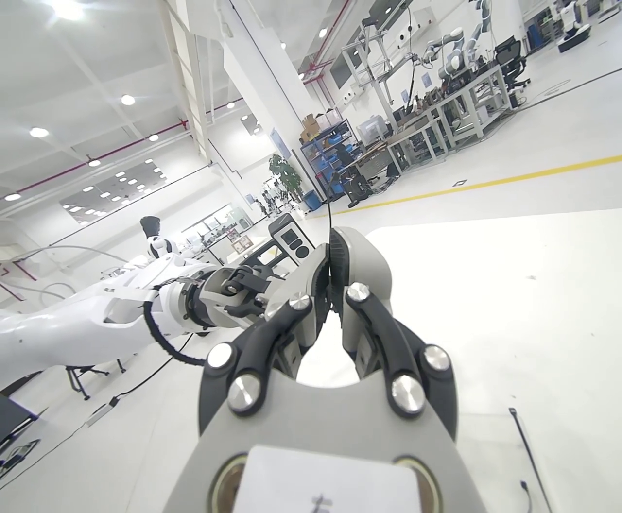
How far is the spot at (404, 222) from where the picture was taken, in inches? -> 97.1in
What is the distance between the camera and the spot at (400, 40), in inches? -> 174.6in
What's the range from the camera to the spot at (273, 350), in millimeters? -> 73mm
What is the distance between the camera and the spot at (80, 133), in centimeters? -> 478.6cm
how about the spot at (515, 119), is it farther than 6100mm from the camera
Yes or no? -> no
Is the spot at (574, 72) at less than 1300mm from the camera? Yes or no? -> no
